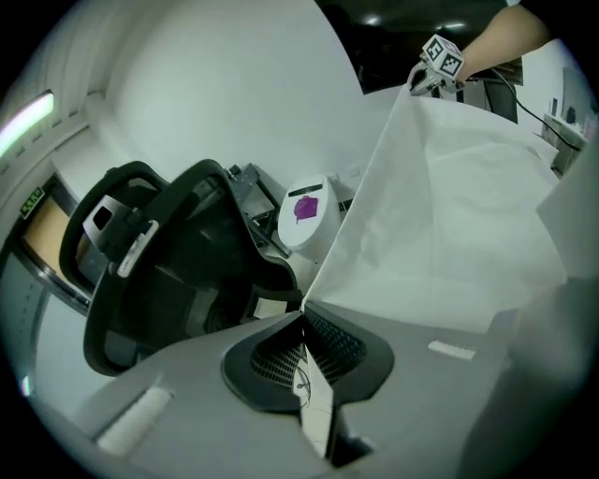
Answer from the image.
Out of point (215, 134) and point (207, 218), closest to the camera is point (207, 218).
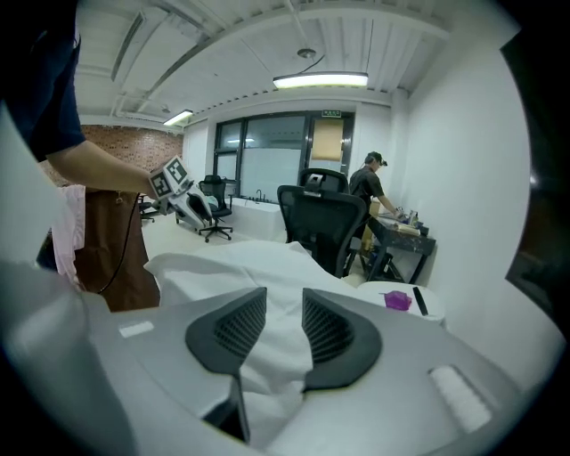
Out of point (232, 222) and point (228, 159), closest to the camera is point (232, 222).
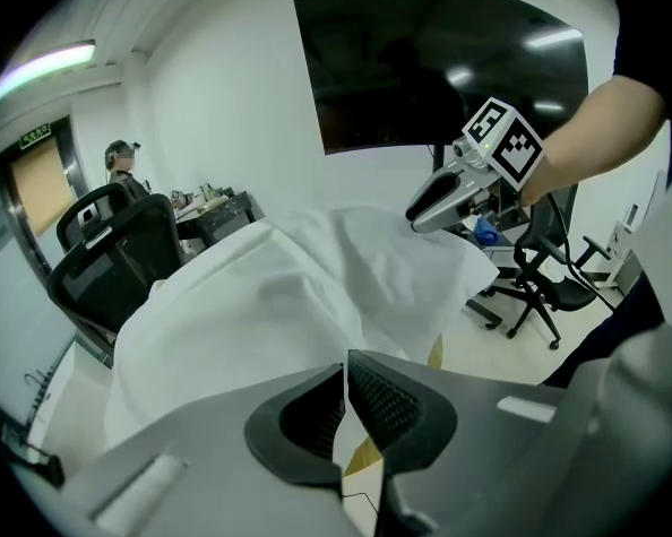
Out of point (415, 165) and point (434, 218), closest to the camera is point (434, 218).
